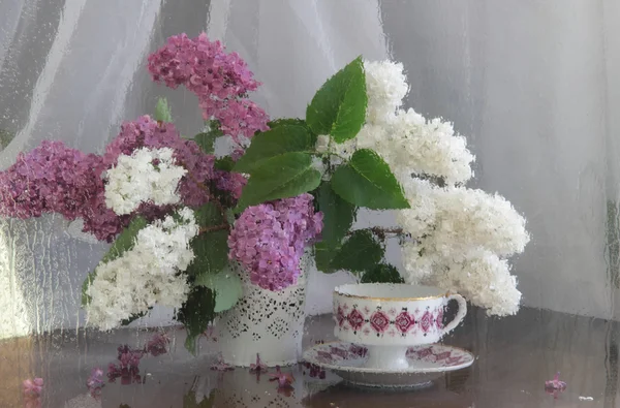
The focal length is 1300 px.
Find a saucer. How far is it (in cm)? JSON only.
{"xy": [407, 377], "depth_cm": 110.6}
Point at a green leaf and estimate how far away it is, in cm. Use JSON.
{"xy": [115, 251], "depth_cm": 109.9}
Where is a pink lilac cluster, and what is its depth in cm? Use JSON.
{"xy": [211, 82], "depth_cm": 113.7}
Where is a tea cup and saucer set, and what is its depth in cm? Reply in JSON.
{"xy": [391, 337], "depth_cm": 109.4}
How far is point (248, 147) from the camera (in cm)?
114.7
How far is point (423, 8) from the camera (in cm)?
143.3
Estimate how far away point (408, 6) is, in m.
1.427
